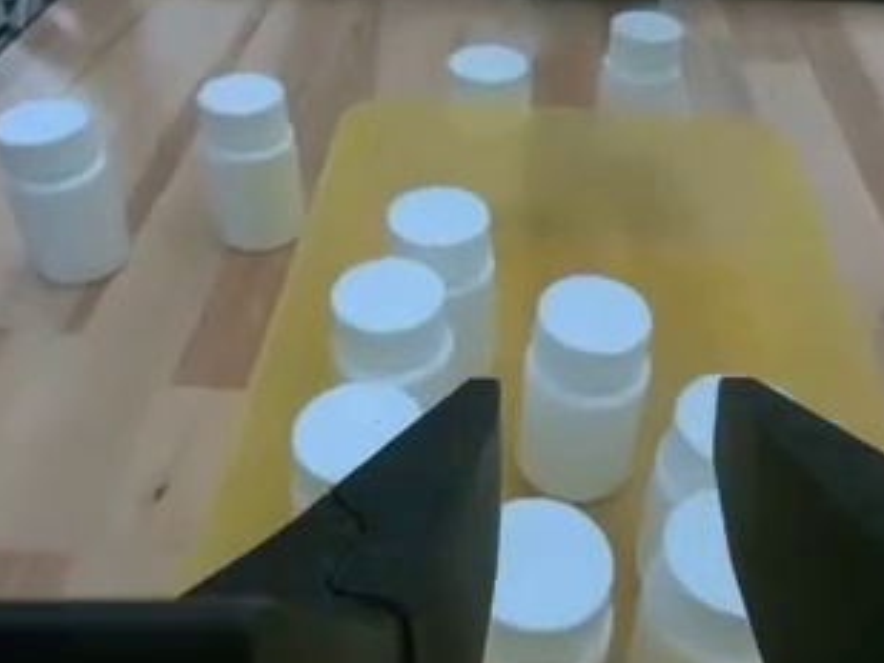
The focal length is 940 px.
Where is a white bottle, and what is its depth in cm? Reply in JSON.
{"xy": [64, 190], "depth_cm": 36.6}
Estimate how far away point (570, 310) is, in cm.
28.7
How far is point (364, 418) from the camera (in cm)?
25.0
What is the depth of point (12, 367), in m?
0.355
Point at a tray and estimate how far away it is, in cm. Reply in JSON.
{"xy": [668, 204], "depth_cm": 41.9}
